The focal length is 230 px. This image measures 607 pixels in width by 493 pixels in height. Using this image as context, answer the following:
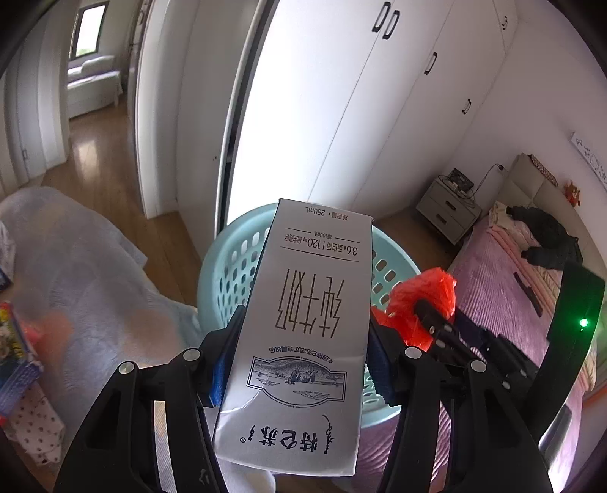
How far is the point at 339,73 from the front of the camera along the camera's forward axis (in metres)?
0.487

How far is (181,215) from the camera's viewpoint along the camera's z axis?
1120 millimetres

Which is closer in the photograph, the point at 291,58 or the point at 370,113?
the point at 291,58

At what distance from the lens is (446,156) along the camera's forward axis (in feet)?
5.165

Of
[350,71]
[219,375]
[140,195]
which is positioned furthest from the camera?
[140,195]

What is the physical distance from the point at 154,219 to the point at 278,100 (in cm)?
98.6

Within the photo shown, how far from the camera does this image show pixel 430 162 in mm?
1445

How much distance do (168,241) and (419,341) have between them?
3.759ft

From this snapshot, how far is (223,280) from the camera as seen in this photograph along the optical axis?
0.216m

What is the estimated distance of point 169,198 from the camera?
1.085m

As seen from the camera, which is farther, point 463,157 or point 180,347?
point 463,157

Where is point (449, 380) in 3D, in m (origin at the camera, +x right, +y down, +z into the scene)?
(0.051, 0.045, 0.060)

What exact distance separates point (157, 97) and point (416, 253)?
179.2cm

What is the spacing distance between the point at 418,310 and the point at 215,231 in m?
0.682

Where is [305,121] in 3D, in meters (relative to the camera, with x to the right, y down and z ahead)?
(0.006, -0.350, 0.561)

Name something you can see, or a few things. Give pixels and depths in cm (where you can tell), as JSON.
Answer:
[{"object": "white milk carton", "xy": [304, 334], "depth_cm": 8.8}, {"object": "red bag", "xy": [411, 292], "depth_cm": 18.4}, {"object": "pale cloth", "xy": [76, 273]}, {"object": "pale green perforated basket", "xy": [231, 262], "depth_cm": 23.7}]

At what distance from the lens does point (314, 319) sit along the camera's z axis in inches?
3.62

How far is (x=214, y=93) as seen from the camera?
0.479 m
